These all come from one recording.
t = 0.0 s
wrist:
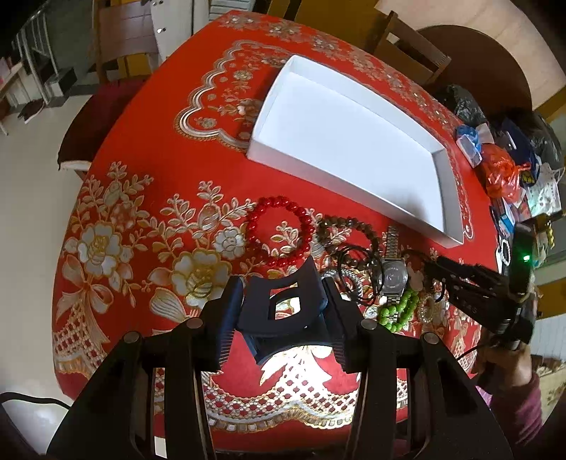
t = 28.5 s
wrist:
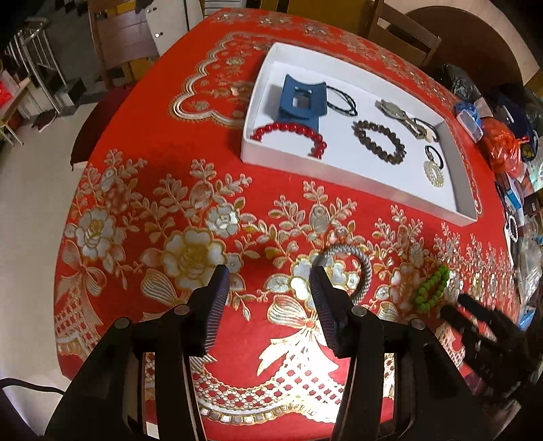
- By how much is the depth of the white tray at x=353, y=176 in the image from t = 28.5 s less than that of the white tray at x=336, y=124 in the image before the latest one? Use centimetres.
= 9.6
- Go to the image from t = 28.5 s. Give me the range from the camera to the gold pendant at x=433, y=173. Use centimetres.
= 23.5
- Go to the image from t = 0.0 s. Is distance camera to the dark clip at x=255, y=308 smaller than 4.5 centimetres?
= No
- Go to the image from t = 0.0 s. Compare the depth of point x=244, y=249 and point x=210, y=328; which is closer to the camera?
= point x=210, y=328
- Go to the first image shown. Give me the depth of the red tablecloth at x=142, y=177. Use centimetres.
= 17.3
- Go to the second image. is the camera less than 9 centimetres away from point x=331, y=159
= No
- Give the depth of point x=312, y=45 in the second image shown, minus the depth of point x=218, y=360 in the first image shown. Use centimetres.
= 23.0
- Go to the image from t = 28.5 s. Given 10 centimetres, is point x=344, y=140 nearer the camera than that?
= No
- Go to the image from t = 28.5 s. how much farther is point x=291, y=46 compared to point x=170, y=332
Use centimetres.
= 15.6
